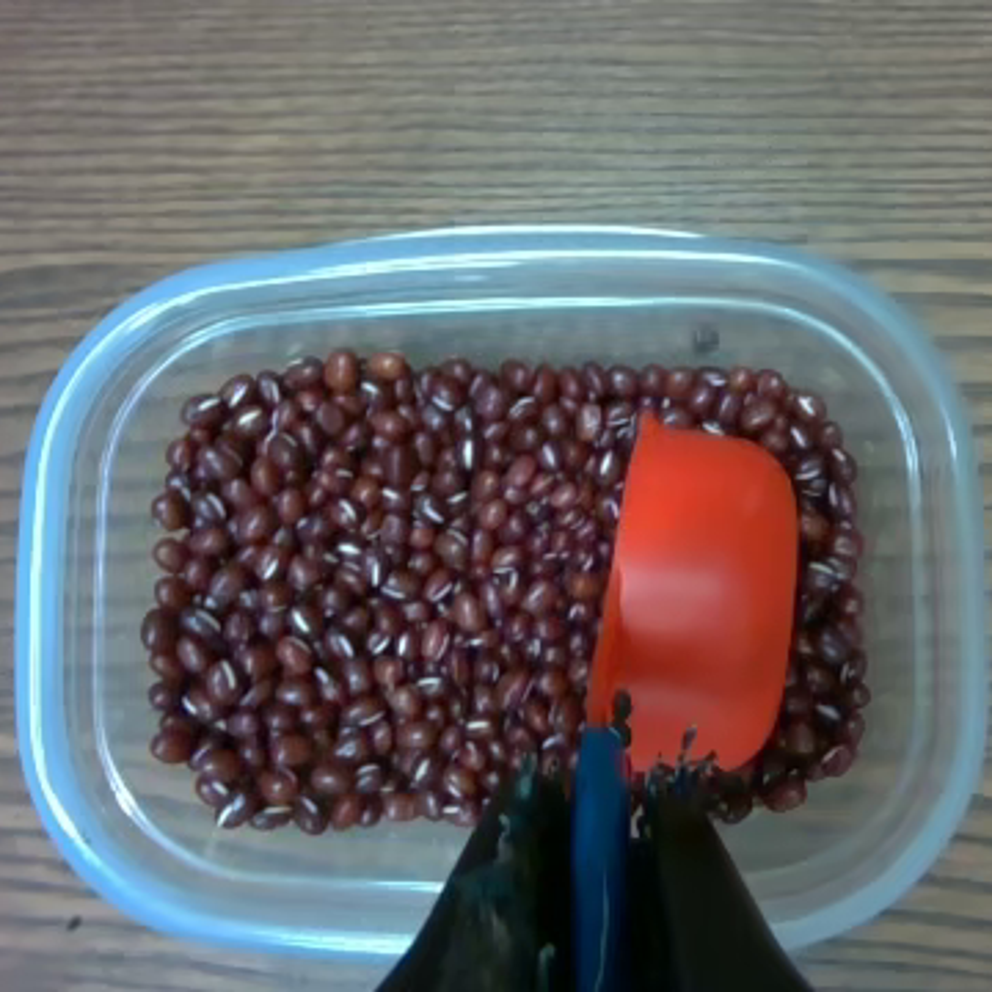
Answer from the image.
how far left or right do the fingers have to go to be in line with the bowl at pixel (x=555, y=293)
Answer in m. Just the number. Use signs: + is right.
-0.012
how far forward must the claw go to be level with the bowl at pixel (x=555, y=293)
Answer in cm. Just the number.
8.1
